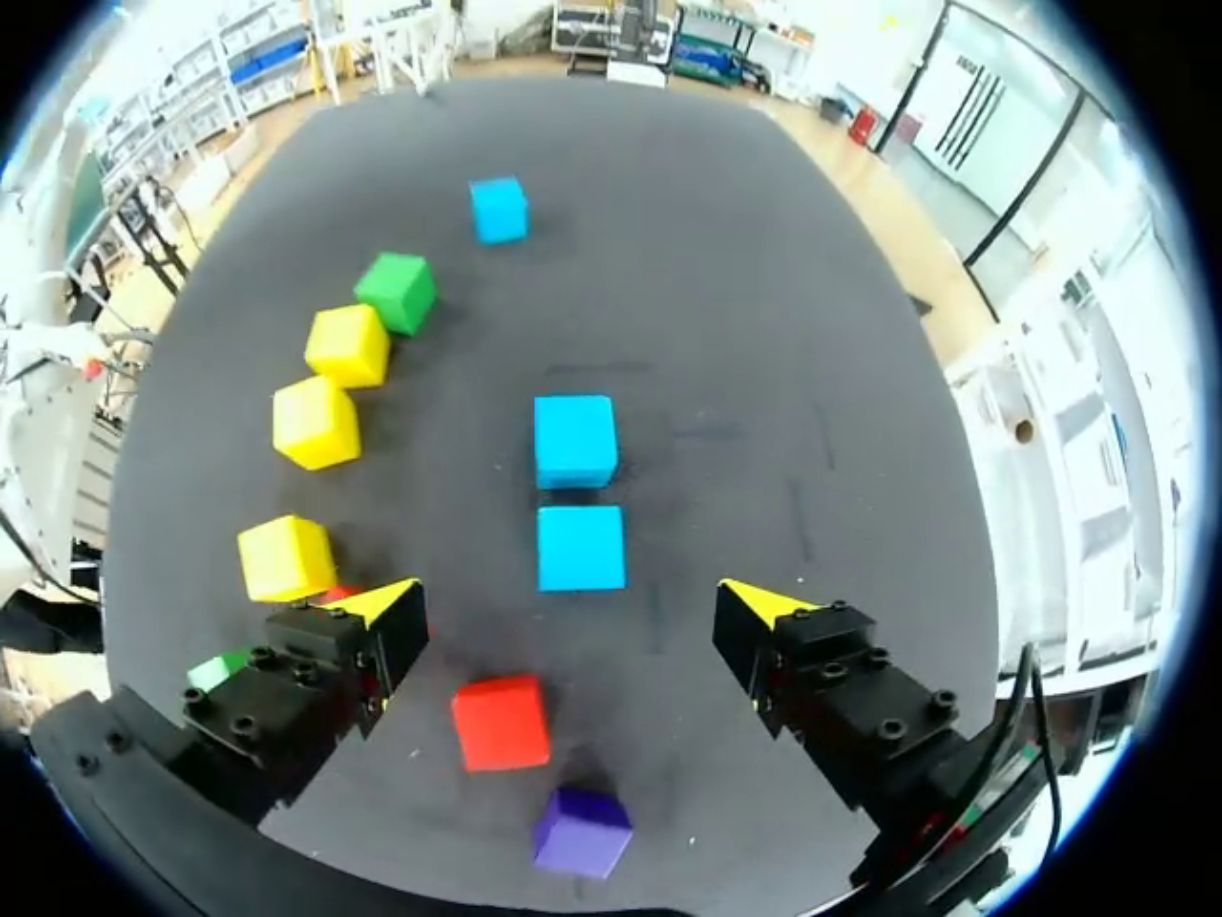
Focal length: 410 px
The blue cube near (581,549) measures 3 centimetres across.
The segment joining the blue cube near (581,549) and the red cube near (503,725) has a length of 7 centimetres.
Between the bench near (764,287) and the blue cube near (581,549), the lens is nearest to the blue cube.
